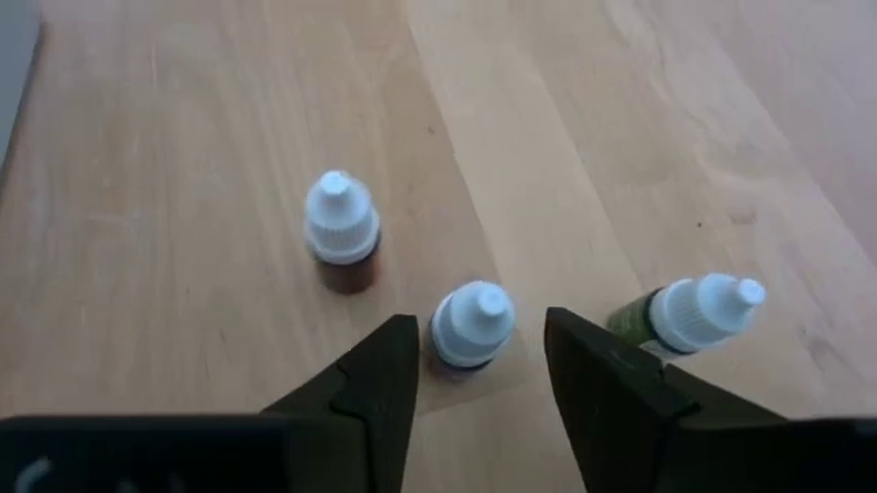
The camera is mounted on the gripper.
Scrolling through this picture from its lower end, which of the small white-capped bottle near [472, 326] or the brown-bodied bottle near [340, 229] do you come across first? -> the small white-capped bottle
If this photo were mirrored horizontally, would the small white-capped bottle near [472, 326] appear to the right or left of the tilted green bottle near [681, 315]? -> right
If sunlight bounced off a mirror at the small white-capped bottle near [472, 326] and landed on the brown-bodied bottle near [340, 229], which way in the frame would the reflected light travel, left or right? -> left
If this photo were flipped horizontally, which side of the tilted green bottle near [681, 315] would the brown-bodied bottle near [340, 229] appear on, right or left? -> right
